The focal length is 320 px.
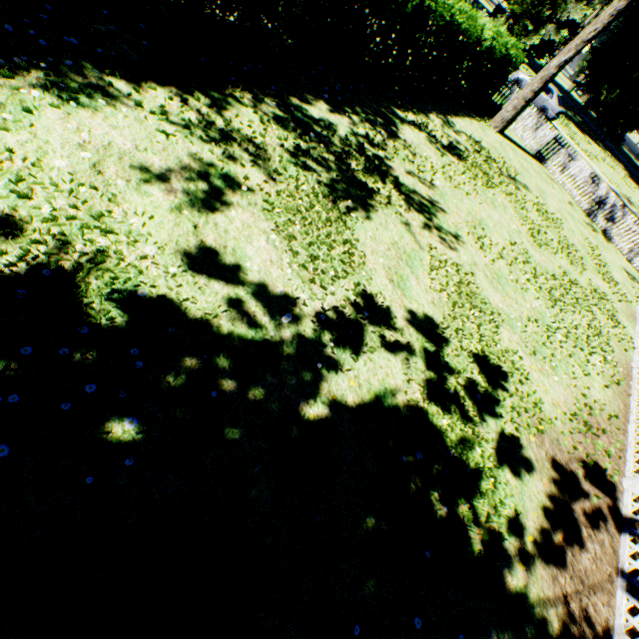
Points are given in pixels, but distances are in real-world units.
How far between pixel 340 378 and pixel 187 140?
4.17 metres

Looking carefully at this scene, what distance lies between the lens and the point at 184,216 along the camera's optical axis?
4.11 meters

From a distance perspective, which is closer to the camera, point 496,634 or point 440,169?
point 496,634

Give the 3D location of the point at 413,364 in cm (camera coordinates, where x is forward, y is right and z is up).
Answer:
(489, 144, -69)

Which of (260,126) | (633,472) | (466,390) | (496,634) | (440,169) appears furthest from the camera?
(440,169)

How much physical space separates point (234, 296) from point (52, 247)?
181 centimetres

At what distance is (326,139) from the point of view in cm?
687

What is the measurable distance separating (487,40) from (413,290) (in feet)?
43.4

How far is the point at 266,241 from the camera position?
460 cm

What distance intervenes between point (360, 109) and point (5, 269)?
339 inches

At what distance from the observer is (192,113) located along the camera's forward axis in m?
5.12

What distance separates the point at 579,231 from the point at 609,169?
92.1ft

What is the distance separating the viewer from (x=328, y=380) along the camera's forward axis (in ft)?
13.1

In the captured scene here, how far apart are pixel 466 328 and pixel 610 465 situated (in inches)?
157

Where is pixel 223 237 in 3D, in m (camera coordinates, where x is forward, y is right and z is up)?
(4.25, -1.28, 1.10)

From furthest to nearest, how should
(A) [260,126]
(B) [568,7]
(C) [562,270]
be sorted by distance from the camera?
1. (B) [568,7]
2. (C) [562,270]
3. (A) [260,126]

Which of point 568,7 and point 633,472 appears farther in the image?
point 568,7

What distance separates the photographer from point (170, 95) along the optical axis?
16.6ft

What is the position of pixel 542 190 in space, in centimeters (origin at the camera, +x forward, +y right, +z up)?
(1423, 994, 576)

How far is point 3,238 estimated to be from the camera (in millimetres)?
2986

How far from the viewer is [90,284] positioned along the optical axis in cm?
317

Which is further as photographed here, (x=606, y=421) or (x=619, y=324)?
(x=619, y=324)

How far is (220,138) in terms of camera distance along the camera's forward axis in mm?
5168
